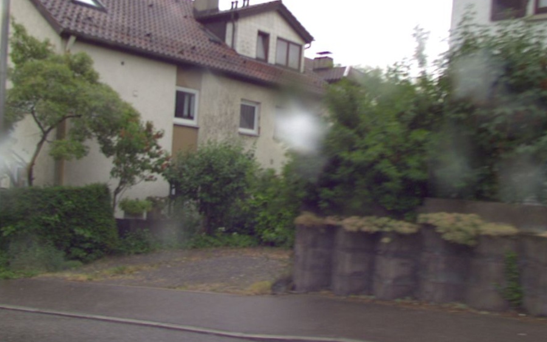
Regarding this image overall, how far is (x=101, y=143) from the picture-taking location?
16139 millimetres

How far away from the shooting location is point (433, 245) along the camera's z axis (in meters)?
7.21

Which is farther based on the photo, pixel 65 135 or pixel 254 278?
pixel 65 135

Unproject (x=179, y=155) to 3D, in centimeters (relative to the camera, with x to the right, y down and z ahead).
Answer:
(-256, -40, 1635)

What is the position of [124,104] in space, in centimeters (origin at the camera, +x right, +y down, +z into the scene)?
(-343, -148, 1374)

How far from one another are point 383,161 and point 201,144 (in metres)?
9.21

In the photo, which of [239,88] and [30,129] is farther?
[239,88]

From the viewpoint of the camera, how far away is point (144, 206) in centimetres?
1413

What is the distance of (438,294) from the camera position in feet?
22.9

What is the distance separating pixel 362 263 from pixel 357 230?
16.7 inches

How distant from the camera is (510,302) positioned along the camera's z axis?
6.78 metres

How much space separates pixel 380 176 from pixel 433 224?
984 millimetres

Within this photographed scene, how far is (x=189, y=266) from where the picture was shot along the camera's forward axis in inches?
464

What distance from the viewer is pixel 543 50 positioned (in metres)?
7.51

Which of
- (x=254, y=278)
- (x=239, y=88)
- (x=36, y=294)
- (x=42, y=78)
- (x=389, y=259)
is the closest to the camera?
(x=389, y=259)

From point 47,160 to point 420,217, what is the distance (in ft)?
35.7

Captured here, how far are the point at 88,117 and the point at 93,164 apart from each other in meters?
1.23

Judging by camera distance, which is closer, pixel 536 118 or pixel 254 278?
pixel 536 118

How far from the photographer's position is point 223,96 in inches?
780

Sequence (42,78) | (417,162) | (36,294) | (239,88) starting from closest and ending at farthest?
1. (417,162)
2. (36,294)
3. (42,78)
4. (239,88)

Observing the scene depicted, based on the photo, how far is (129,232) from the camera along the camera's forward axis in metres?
13.7

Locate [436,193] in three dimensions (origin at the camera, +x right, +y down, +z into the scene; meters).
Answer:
(2.07, 0.28, 7.91)

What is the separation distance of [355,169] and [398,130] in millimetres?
705
